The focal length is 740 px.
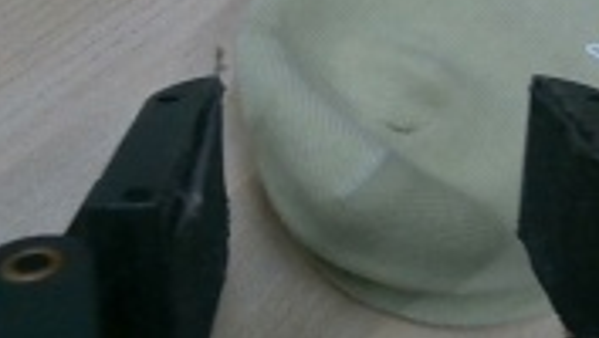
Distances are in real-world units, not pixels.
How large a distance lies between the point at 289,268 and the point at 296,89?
31mm

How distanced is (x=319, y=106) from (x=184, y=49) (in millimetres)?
38

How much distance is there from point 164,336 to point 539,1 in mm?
114

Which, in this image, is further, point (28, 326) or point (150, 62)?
point (150, 62)

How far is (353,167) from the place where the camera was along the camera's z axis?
10.6 centimetres

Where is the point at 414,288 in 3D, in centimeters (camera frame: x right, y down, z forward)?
(1.9, 2.0, 12.4)

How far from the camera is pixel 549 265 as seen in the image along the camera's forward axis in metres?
0.090

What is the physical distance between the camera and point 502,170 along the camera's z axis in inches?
4.75

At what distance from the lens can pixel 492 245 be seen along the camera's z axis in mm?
110

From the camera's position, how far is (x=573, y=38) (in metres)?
0.149

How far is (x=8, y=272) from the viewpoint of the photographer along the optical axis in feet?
0.211

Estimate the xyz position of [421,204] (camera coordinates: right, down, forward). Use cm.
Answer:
(1.7, 0.5, 10.4)

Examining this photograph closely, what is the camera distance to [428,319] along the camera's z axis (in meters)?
0.123

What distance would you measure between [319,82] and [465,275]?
1.50 inches

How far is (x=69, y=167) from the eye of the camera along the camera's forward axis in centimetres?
12.4

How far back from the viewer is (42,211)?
0.121m

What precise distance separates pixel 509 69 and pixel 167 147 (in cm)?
8.4

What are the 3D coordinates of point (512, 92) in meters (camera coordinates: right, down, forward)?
(0.040, -0.014, 0.135)
